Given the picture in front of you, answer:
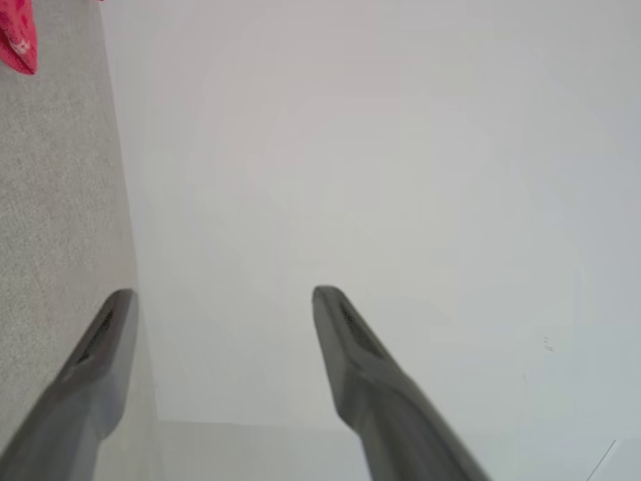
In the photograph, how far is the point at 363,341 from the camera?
8.9cm

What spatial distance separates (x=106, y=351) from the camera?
84 millimetres

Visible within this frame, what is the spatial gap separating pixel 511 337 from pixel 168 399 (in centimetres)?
58.5

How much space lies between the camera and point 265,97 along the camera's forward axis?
54.0 cm

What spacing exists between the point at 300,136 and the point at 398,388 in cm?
51.5

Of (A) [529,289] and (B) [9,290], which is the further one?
(A) [529,289]

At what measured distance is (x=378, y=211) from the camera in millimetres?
623

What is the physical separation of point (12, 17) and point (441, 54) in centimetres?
47.3

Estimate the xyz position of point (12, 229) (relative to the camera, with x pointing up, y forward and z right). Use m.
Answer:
(0.005, 0.193, -0.151)

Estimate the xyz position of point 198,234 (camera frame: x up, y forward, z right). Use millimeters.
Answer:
(8, 631, -180)

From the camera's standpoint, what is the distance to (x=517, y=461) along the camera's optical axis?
831mm

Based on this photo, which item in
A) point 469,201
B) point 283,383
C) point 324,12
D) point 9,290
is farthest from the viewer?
point 283,383

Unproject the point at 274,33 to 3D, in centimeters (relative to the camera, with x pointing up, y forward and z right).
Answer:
(23.6, 50.4, -5.4)

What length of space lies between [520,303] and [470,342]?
90 mm

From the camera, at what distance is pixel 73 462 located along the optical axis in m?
0.07

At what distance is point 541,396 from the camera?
75.3 centimetres

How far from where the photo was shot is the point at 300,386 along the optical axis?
79.3 cm

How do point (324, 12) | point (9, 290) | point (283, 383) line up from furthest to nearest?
point (283, 383)
point (324, 12)
point (9, 290)

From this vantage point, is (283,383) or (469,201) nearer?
(469,201)

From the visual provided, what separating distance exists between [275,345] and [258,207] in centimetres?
25.6

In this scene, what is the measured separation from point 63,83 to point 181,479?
0.99m

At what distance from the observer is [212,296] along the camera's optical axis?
0.69m
